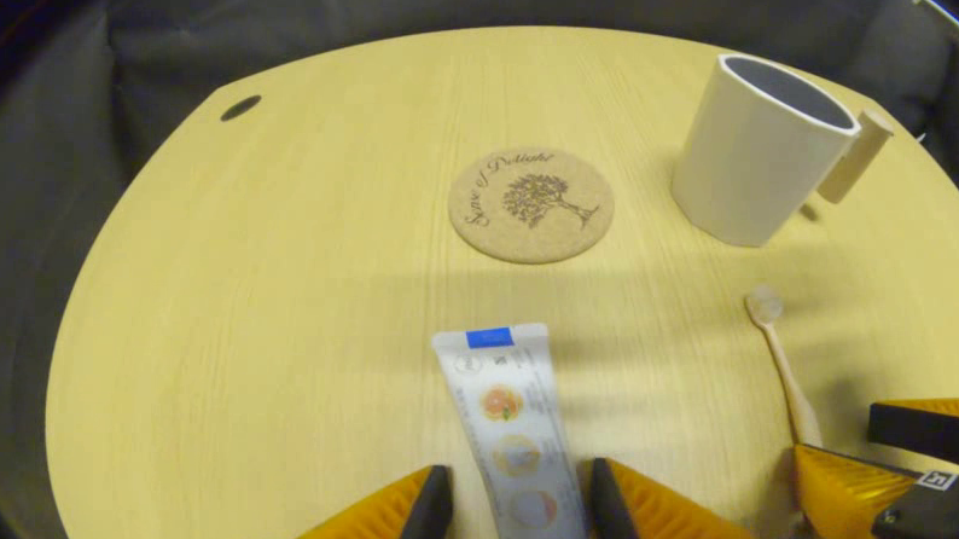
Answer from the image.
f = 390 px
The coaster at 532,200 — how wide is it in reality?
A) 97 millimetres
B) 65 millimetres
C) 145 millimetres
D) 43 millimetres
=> A) 97 millimetres
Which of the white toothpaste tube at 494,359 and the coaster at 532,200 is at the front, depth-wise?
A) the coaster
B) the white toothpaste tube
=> B) the white toothpaste tube
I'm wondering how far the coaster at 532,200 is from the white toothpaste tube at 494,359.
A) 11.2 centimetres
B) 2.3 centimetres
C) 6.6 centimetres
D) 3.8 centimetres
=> A) 11.2 centimetres
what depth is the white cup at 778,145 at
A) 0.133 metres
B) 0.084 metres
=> A) 0.133 metres
